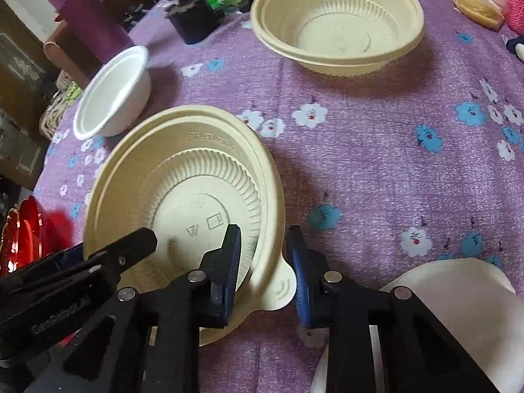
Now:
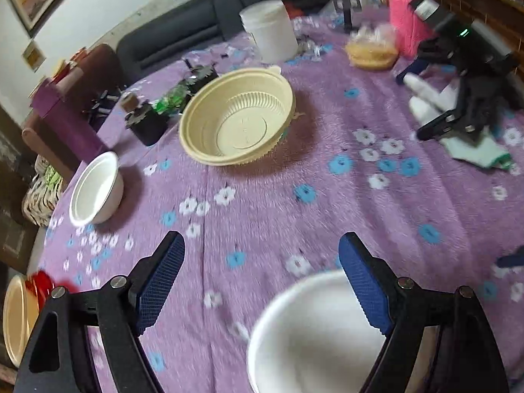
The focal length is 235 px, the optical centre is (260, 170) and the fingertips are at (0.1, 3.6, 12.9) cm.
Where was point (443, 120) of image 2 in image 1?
out of view
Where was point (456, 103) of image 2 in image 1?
out of view
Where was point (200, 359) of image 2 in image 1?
[241, 364]
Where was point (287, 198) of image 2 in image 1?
[406, 138]
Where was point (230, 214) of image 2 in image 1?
[318, 144]
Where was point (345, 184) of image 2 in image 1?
[478, 141]
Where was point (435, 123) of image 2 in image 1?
out of view
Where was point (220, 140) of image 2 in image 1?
[304, 40]
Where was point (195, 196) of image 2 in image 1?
[261, 109]
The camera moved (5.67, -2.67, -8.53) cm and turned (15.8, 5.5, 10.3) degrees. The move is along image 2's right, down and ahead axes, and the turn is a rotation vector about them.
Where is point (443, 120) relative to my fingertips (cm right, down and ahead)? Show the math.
In image 1: out of view, so can't triangulate
Depth by eye ~ 18.4 cm
Right of the camera ~ 19.0 cm
Down from the camera ~ -5.2 cm
Offset = (right, down, depth) - fingertips = (19.0, -5.2, 18.4) - (0.1, 3.6, 12.9) = (18.9, -8.8, 5.5) cm
Between the fingers? no
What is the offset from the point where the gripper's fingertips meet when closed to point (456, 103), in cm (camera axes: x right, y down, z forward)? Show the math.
In image 1: out of view, so can't triangulate
Depth by eye ~ 17.0 cm
Right of the camera ~ 20.1 cm
Down from the camera ~ -6.9 cm
Offset = (right, down, depth) - fingertips = (20.1, -6.9, 17.0) - (0.1, 3.6, 12.9) = (20.0, -10.5, 4.1) cm
Between the fingers? no
